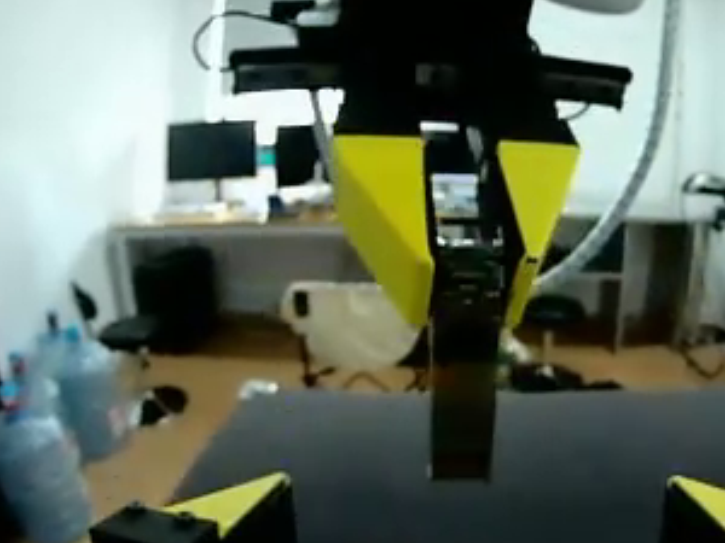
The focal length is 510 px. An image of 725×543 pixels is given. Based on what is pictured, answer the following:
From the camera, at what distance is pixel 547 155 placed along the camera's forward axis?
0.148m

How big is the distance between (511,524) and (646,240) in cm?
245.0

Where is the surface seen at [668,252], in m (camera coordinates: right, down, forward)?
(1.593, -0.118, 2.341)

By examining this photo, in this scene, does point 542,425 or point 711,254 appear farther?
point 711,254

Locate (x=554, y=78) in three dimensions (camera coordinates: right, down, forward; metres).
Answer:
(0.068, -0.073, 0.171)

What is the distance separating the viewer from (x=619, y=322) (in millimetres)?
2296

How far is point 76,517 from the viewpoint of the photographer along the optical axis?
1.252 metres

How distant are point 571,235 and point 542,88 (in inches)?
94.78

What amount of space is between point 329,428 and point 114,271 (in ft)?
7.853

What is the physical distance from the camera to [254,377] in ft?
7.788

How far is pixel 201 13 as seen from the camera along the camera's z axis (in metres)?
2.796

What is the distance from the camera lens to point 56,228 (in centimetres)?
205.5

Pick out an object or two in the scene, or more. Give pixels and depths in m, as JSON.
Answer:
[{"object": "optical module", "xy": [460, 384], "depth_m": 0.113}]

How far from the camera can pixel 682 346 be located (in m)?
2.254

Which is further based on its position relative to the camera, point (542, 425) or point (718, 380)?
point (718, 380)

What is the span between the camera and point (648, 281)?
7.920 feet

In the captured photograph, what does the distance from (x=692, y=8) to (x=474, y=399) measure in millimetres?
3079

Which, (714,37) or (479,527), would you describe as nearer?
(479,527)
